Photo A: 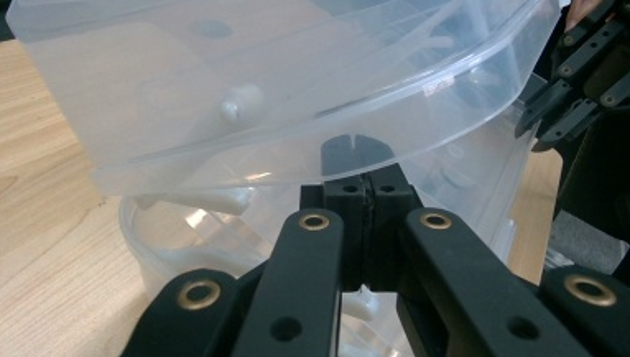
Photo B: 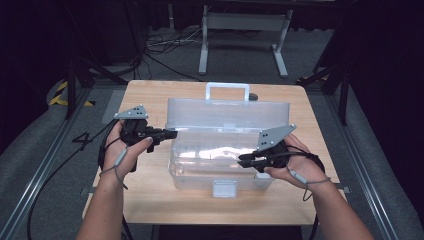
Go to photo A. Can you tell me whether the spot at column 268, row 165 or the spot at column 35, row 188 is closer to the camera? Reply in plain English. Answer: Checking the spot at column 268, row 165 against the spot at column 35, row 188, the one with less depth is the spot at column 268, row 165.
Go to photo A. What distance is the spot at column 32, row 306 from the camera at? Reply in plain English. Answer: Seen from the camera, the spot at column 32, row 306 lies at a depth of 23.5 cm.
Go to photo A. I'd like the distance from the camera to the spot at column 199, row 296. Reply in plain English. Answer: The distance from the camera to the spot at column 199, row 296 is 6.2 cm.
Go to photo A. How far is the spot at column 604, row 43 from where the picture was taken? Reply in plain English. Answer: Seen from the camera, the spot at column 604, row 43 lies at a depth of 23.2 cm.
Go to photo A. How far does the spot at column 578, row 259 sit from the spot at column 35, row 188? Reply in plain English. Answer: The 3D distance between the spot at column 35, row 188 and the spot at column 578, row 259 comes to 145.0 cm.
